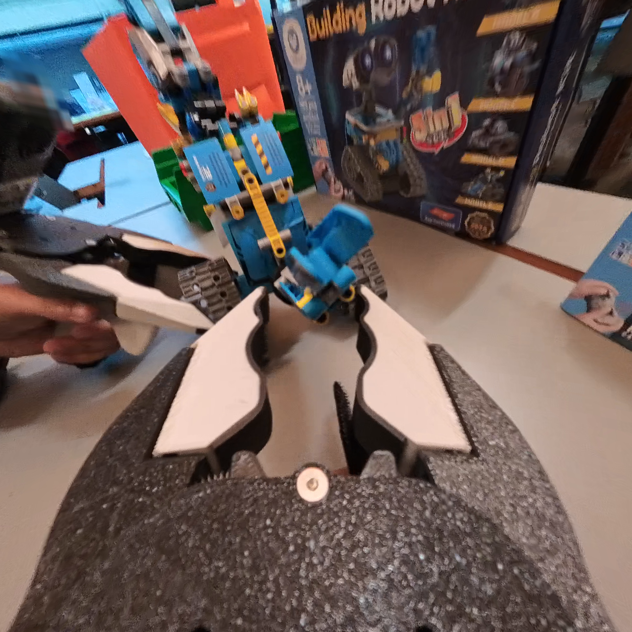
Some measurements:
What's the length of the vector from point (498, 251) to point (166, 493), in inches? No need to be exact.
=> 13 inches
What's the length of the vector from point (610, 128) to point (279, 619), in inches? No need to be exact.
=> 66 inches
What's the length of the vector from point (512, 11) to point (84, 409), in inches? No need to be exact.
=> 18 inches
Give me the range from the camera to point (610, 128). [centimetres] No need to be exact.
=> 102 centimetres
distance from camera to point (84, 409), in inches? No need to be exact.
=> 9 inches
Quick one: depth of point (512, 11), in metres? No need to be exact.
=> 0.18 metres
